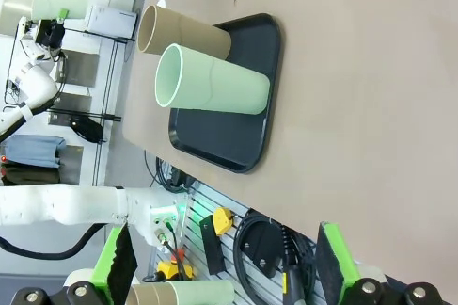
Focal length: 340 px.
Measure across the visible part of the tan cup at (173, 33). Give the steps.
True size ≈ 17.1 cm
Edges: (139, 26), (230, 45)
Size in pixels = √((230 - 139)² + (45 - 26)²) = 93 px
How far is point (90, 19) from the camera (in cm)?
375.8
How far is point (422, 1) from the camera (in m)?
0.310
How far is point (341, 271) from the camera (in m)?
0.102
